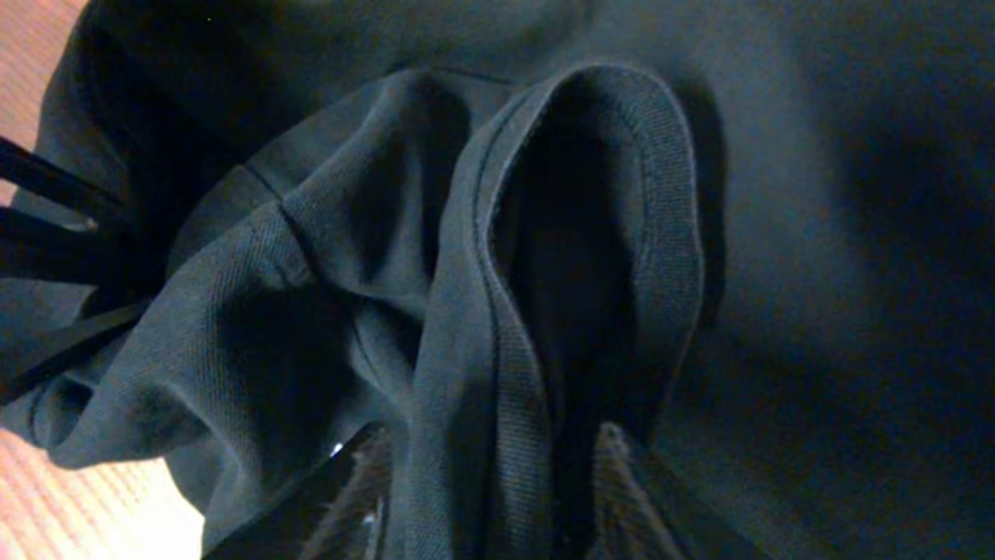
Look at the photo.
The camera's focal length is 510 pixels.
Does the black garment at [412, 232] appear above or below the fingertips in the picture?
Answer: Above
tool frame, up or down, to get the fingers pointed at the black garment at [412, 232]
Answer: Up
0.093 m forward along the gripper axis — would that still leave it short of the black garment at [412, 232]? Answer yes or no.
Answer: No
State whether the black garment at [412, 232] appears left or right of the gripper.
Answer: Left
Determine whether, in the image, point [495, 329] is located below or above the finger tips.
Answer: Above
